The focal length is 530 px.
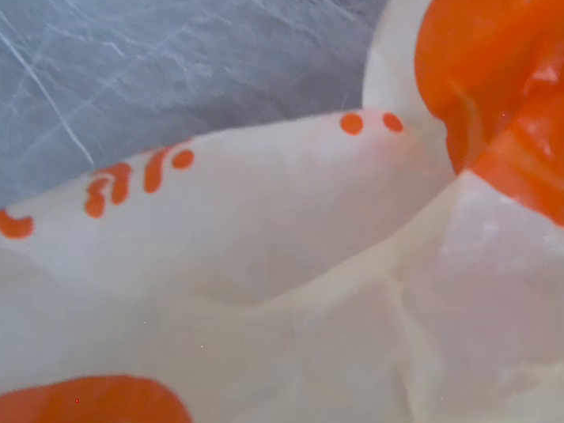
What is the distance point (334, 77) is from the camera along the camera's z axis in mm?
207

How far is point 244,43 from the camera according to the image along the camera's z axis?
0.706 ft

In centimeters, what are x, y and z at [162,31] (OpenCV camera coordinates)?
(-4.2, -6.4, 22.0)

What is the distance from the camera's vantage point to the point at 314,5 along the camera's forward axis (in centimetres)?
21.6

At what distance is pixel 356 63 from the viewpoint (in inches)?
8.15

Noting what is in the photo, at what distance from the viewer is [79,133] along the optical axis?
214 millimetres

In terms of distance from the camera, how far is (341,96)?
0.205 m

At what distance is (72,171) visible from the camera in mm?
210

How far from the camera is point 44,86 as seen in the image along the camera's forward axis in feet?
0.720

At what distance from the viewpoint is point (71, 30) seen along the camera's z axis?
0.224 metres
